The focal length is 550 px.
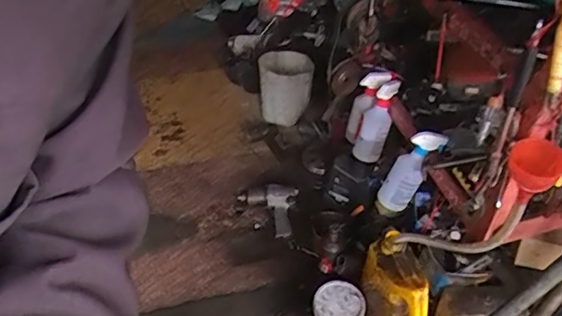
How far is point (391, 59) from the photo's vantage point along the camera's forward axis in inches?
55.35

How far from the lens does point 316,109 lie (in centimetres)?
182.3

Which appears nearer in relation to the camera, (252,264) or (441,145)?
(441,145)

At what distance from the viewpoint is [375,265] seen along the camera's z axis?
119.5cm

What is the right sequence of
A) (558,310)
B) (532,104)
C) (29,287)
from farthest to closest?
(558,310) → (532,104) → (29,287)

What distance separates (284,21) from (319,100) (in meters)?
0.56

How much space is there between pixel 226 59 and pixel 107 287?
1900mm

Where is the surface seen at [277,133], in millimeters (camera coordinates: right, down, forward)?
(-11, -86, 1876)

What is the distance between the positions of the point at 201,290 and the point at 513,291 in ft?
2.51

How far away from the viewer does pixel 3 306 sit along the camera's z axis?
282 mm

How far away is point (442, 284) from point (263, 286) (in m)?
0.48

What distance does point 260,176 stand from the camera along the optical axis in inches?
67.71

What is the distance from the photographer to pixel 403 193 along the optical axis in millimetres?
1228

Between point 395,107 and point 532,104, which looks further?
point 395,107

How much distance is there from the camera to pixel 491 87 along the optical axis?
116.0cm

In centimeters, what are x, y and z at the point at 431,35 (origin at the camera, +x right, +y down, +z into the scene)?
(37.1, -30.3, 134.6)

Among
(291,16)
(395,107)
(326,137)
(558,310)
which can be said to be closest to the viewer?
(558,310)

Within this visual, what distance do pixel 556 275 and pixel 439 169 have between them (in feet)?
0.96

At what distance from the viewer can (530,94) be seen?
0.84 m

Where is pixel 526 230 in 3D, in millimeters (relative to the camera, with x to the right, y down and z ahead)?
(510, 150, 1131)

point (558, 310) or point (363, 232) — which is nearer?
point (558, 310)

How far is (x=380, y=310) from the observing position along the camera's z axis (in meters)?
1.22

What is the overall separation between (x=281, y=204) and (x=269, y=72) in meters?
0.50
